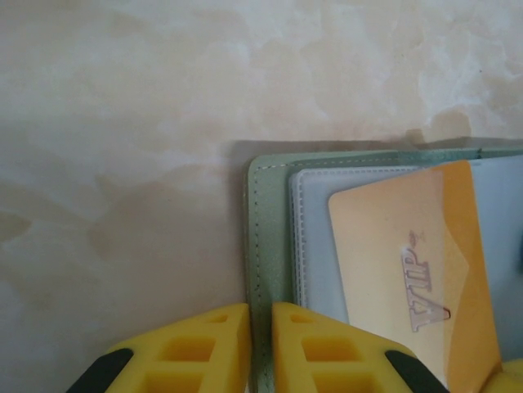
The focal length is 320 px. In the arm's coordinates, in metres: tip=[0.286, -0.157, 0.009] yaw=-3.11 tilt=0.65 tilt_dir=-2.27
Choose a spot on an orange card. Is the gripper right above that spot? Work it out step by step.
Orange card: pixel (409, 249)
Spot straight below the gripper: (258, 316)
Offset right in the image ≈ 0.046 m
Offset up in the image ≈ 0.019 m
Image right, in the arm's axes = (cos(yaw), sin(yaw)) = (cos(-3.11), sin(-3.11)) = (-1.000, -0.032)
Image up, in the arm's axes = (-sin(yaw), cos(yaw)) = (0.032, -1.000)
Move = offset right × image right + offset up × image up = 0.046 × (-1.000, -0.032) + 0.019 × (0.032, -1.000) = (-0.045, -0.020) m
New position = tip + move = (0.286, -0.157) + (-0.045, -0.020) = (0.241, -0.177) m
Length of the move = √((-0.045)² + (-0.020)²) = 0.049 m
Lined up (within 0.02 m)? 0.049 ≥ 0.02, so no
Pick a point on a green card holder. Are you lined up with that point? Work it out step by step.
Green card holder: pixel (267, 228)
Spot straight below the gripper: (258, 316)
Offset right in the image ≈ 0.001 m
Offset up in the image ≈ 0.026 m
Image right, in the arm's axes = (cos(yaw), sin(yaw)) = (cos(-3.11), sin(-3.11)) = (-1.000, -0.032)
Image up, in the arm's axes = (-sin(yaw), cos(yaw)) = (0.032, -1.000)
Move = offset right × image right + offset up × image up = 0.001 × (-1.000, -0.032) + 0.026 × (0.032, -1.000) = (0.000, -0.026) m
New position = tip + move = (0.286, -0.157) + (0.000, -0.026) = (0.286, -0.183) m
Length of the move = √(0.000² + (-0.026)²) = 0.026 m
Lined up (within 0.02 m)? 0.026 ≥ 0.02, so no
